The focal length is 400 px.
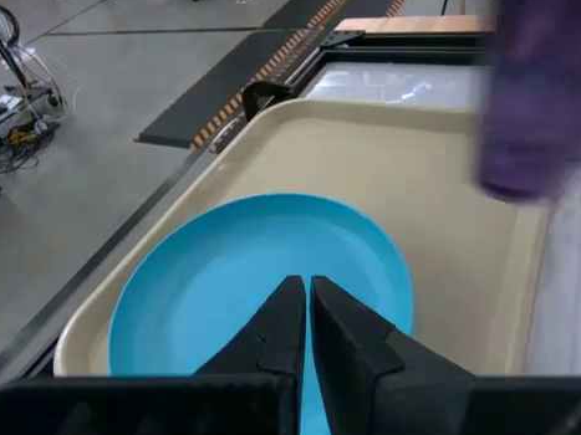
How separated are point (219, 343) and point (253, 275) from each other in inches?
2.95

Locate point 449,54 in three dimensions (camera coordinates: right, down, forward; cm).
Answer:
(23.1, -23.8, 59.7)

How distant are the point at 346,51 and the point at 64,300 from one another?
1558 mm

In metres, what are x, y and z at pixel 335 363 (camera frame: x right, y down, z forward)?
(0.009, 0.028, 0.077)

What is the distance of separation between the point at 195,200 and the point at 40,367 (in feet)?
0.77

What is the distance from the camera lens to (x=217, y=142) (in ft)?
6.91

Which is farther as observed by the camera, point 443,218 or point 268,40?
point 268,40

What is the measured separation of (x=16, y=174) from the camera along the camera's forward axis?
244.0cm

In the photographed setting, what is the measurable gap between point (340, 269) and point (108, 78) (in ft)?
11.21

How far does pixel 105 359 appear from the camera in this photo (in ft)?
1.16

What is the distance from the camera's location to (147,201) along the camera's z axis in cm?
198.8

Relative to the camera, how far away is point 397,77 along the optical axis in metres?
0.61

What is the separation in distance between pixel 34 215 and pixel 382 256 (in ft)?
7.47

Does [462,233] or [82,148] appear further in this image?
[82,148]

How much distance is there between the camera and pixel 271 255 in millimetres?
405

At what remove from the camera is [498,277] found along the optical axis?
0.34 m

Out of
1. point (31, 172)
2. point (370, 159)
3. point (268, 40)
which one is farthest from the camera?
point (268, 40)

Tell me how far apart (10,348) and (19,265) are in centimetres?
47.5

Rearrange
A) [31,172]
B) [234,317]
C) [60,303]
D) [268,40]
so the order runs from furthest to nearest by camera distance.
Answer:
[268,40] > [31,172] > [60,303] > [234,317]

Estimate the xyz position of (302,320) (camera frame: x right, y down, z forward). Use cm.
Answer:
(0.2, 2.0, 7.8)

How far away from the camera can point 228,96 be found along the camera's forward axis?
8.274ft

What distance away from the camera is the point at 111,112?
9.071 feet

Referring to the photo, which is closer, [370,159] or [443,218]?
[443,218]
